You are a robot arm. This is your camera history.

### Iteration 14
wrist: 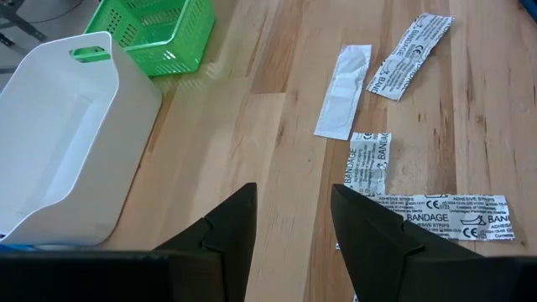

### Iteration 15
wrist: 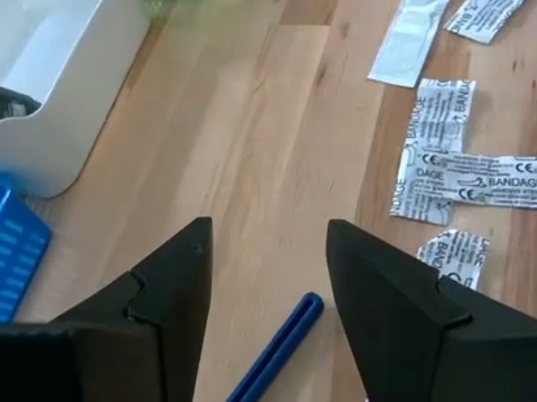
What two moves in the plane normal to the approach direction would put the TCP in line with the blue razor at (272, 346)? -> Right by 0.9 cm, down by 9.2 cm
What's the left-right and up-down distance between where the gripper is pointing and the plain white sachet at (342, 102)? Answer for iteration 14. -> Right by 5.0 cm, up by 1.8 cm
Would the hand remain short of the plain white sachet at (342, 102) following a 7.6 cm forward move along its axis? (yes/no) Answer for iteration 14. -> Yes
